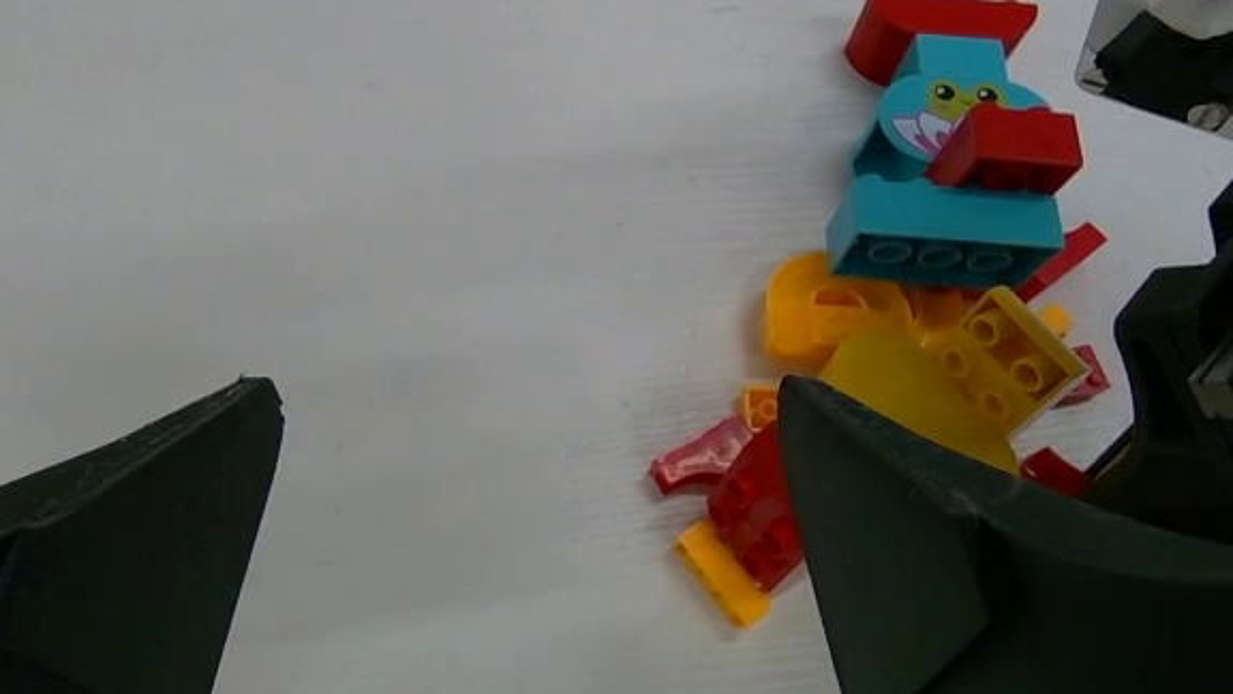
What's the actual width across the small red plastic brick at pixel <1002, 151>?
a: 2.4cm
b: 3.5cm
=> a: 2.4cm
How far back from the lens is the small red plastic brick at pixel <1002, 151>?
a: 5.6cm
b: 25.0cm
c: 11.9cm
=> b: 25.0cm
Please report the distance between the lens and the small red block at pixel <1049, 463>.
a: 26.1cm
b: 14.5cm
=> a: 26.1cm
